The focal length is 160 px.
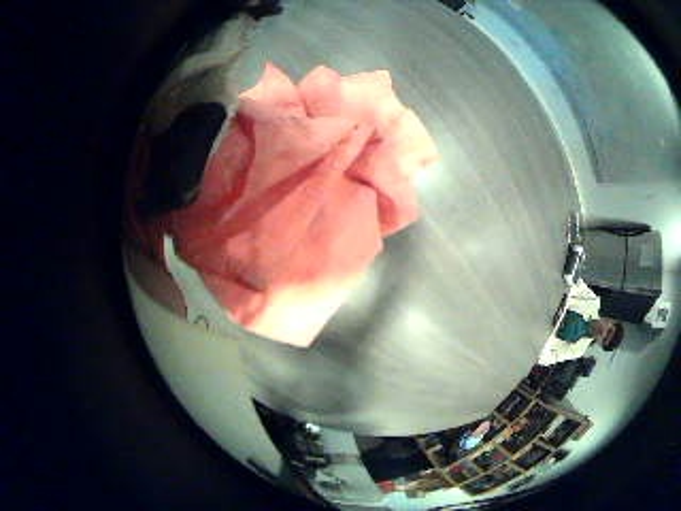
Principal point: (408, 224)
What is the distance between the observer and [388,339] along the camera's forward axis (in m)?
0.194

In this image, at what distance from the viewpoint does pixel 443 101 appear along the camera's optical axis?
233mm

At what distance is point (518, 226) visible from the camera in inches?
11.95

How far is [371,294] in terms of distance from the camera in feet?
0.613

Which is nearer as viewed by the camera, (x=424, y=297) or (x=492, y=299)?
(x=424, y=297)

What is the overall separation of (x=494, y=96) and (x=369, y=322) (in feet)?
1.744

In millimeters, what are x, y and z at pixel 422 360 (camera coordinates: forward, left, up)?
(215, -23, -227)

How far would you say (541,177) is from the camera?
36.6cm

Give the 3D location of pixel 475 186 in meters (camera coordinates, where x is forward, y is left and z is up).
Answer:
(0.253, -0.113, 0.065)

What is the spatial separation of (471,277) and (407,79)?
349 mm

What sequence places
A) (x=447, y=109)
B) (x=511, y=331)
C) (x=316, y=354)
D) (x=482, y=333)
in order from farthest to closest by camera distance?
(x=511, y=331) > (x=482, y=333) > (x=447, y=109) > (x=316, y=354)

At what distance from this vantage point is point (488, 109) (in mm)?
281

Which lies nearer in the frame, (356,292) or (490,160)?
(356,292)

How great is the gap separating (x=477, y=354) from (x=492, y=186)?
350 mm

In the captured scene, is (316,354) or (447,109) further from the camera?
(447,109)

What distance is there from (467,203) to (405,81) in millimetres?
226

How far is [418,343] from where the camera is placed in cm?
21.2

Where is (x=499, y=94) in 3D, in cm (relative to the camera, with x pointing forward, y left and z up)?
(30.7, -23.8, 34.3)

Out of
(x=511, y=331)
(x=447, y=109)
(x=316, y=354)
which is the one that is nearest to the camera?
(x=316, y=354)

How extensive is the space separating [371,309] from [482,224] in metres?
0.216

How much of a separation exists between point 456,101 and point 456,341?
443 millimetres

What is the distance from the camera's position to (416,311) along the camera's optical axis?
21.0 cm

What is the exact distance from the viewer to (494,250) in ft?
0.889
